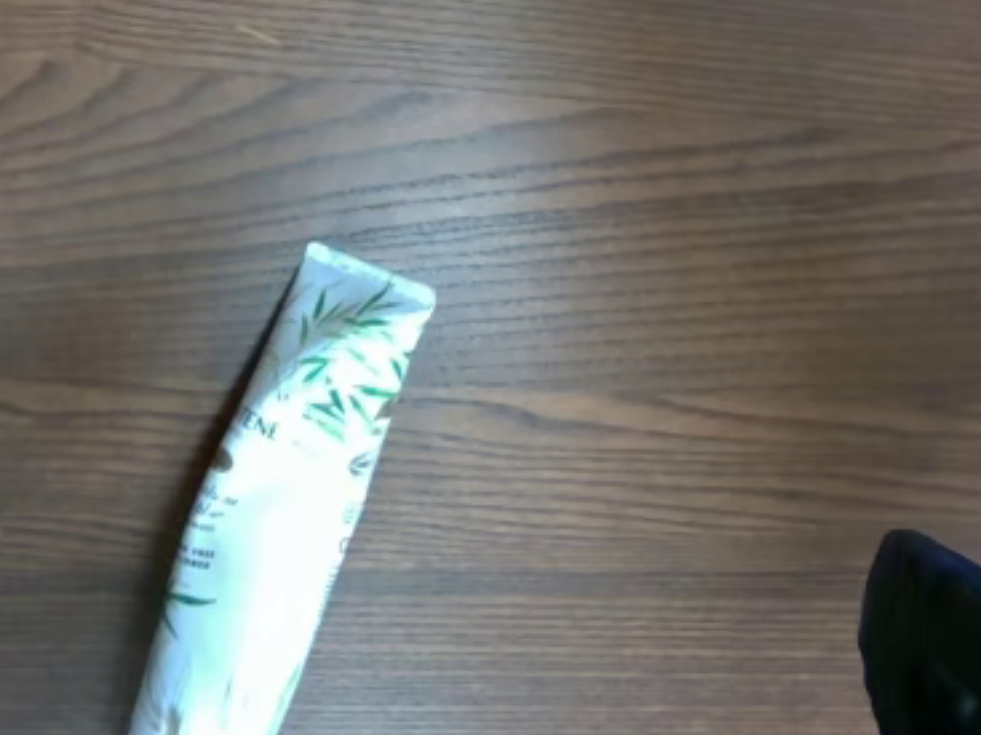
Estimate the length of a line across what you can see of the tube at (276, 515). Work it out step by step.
Real size ≈ 5.4 cm
Opposite edges: (203, 488), (349, 542)
Size in pixels = √((349 − 203)² + (542 − 488)²) = 156 px
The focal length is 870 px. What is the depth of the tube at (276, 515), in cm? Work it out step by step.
Distance = focal length × real size ÷ size in pixels = 870 × 5.4 ÷ 156 = 30.1 cm
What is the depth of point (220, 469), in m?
0.29
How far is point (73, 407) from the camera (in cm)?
32.4
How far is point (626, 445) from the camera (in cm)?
35.8
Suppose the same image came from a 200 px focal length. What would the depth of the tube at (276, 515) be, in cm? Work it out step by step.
Distance = focal length × real size ÷ size in pixels = 200 × 5.4 ÷ 156 = 6.9 cm
